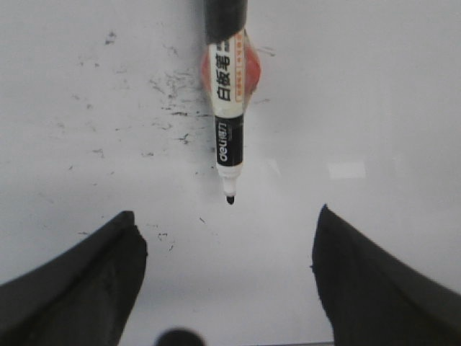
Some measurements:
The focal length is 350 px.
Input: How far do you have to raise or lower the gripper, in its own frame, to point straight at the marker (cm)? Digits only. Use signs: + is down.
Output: -5.3
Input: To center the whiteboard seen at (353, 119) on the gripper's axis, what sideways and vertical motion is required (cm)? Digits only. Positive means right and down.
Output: (7.0, -2.2)
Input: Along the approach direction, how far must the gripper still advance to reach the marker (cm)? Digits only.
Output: 6.3
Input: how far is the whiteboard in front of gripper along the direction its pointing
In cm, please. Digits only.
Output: 9.6
